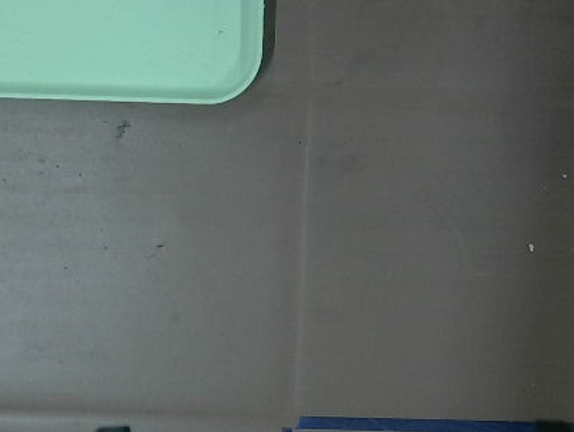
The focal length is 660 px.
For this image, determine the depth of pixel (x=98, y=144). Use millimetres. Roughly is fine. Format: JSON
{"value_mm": 422}
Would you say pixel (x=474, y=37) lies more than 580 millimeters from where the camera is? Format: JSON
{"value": false}
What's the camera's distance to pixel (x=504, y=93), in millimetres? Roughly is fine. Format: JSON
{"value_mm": 420}
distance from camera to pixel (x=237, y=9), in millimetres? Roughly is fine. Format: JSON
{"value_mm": 404}
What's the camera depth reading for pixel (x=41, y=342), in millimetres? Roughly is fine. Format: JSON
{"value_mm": 452}
